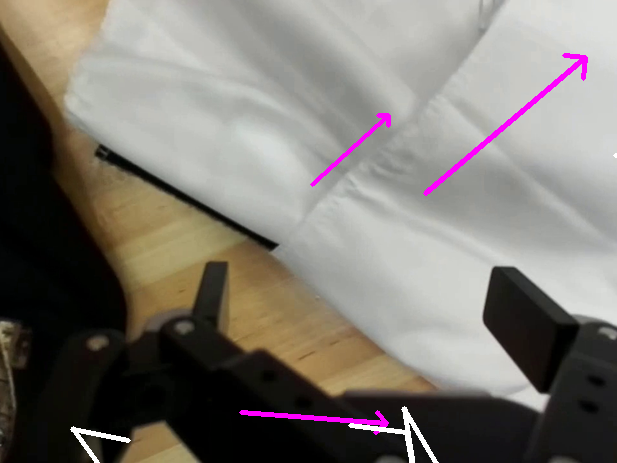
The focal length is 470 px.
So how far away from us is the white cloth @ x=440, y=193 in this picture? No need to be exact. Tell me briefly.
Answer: Looks like 22 cm.
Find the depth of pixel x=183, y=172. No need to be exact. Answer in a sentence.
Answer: I'd estimate 21 cm.
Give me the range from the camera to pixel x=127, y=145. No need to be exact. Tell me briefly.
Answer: Somewhere near 20 cm.
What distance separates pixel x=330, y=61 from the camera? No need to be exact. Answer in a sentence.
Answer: It's about 21 cm away.
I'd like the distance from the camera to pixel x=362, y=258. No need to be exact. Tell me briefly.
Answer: Approximately 23 cm.
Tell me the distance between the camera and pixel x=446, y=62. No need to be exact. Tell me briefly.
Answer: 23 cm.
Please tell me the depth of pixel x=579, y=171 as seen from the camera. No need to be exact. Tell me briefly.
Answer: Depth: 21 cm.
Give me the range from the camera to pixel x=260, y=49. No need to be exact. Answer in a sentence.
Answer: It's 21 cm away.
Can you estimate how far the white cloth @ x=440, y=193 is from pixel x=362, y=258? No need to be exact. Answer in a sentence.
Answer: I'd say 5 cm.
